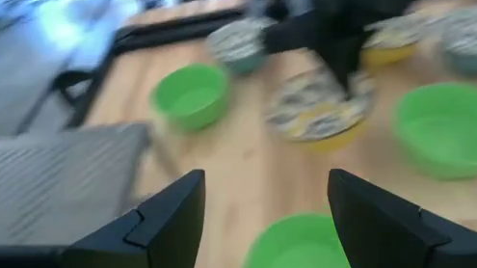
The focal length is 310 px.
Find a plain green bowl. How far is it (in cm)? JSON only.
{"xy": [192, 91], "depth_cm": 53.5}
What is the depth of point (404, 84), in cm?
45.0
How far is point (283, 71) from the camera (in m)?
0.53
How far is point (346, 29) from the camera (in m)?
0.32
